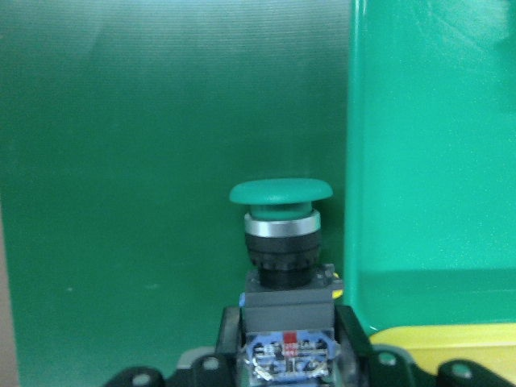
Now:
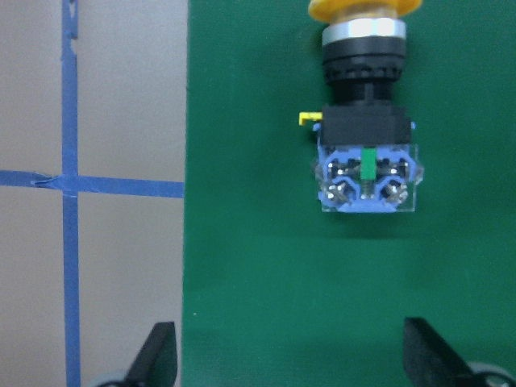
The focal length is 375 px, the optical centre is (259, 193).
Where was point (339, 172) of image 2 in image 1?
moved
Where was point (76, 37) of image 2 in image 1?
out of view
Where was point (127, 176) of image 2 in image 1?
out of view
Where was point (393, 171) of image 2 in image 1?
moved
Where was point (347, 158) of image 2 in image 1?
moved
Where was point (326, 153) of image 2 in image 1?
moved
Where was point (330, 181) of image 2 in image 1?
moved
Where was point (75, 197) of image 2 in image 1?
out of view
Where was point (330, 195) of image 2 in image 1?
moved
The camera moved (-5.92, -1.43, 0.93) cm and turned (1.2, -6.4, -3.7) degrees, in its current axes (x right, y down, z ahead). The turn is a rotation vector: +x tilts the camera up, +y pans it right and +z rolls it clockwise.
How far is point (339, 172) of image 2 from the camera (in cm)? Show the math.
Same point in image 1: it moved, so can't triangulate
Depth: about 14.3 cm
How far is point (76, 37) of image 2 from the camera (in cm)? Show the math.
Same point in image 1: out of view, so can't triangulate
Depth: about 22.6 cm
